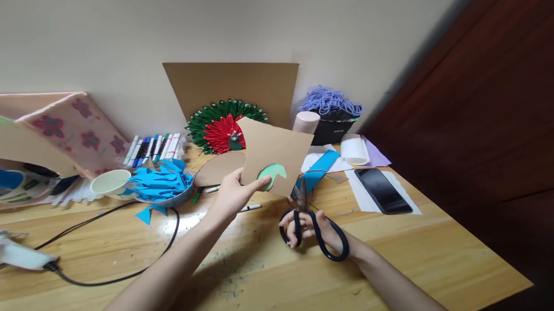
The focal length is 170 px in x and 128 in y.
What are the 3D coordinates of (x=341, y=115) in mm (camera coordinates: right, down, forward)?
(178, -150, 466)

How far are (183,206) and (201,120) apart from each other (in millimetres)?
288

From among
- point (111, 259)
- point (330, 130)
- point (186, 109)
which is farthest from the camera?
point (330, 130)

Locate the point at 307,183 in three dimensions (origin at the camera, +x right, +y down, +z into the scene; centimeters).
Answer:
(7.7, 9.3, 43.7)

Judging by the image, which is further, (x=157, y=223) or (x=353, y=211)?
(x=353, y=211)

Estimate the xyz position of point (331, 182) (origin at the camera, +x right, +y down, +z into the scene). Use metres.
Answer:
(0.146, 0.094, 0.466)

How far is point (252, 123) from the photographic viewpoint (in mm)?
303

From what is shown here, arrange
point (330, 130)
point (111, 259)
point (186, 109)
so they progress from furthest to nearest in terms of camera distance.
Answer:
point (330, 130) → point (186, 109) → point (111, 259)

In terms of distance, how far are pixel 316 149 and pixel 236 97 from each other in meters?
0.323

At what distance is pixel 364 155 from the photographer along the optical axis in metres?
0.516

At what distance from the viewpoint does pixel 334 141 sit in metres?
0.566

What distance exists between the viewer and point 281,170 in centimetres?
29.8

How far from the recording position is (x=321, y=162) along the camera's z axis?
50.7 cm

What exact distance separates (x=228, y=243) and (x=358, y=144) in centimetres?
50.5

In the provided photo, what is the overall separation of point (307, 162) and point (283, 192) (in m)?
0.236

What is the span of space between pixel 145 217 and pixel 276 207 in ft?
0.926

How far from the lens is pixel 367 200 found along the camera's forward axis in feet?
1.414

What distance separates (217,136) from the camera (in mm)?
471

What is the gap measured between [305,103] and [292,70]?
4.73 inches

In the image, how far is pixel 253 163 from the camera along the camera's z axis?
0.291 m

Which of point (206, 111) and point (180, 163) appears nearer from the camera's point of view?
point (180, 163)

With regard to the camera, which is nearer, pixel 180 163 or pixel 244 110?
pixel 180 163

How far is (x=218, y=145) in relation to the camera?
19.20 inches
